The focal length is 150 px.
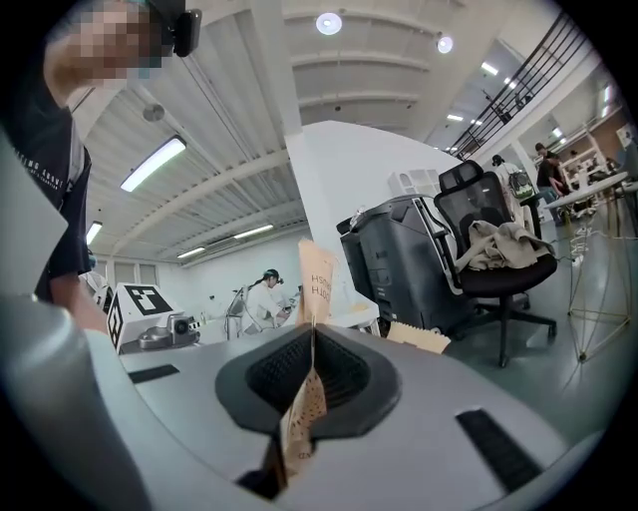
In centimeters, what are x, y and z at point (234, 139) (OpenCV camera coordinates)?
(-105.7, -147.8, 155.5)

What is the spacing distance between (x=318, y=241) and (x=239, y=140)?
174.1 centimetres

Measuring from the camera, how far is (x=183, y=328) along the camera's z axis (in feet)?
0.433

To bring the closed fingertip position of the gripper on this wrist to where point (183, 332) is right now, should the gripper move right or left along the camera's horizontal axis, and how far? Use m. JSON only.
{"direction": "left", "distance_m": 0.147}

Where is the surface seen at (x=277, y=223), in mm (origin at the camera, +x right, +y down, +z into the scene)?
(-1115, -856, 4285)

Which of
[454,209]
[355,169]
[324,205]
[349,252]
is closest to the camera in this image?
[454,209]

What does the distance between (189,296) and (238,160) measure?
4943 millimetres

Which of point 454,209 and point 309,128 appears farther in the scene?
point 309,128

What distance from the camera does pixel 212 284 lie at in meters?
4.344

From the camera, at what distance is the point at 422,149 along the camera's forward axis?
92.37 inches

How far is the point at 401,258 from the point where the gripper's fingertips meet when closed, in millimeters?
968

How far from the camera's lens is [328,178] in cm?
233.4

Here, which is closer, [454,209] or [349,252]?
[454,209]

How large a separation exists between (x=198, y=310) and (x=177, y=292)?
983 mm

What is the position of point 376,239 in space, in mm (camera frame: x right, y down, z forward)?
(444, -98, 1058)

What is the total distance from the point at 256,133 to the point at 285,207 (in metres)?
2.193

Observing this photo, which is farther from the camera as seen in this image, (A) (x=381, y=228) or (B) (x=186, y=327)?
(A) (x=381, y=228)

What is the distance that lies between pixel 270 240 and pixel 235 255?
4.085 feet

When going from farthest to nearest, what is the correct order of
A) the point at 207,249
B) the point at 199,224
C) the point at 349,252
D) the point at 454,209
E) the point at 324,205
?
the point at 207,249 > the point at 199,224 > the point at 349,252 > the point at 324,205 > the point at 454,209

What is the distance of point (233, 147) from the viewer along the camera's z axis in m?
1.677

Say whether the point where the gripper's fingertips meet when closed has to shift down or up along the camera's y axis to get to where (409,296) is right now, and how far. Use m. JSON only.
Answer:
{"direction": "down", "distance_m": 0.234}

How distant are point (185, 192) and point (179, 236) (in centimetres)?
205.5

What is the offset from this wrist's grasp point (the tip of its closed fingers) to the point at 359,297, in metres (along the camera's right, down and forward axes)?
(0.262, 0.214, 0.737)

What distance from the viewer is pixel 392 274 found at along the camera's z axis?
3.169ft

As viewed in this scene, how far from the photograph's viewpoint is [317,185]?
4.634 ft

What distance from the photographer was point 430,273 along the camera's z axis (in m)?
0.839

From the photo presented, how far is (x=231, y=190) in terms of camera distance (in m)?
2.546
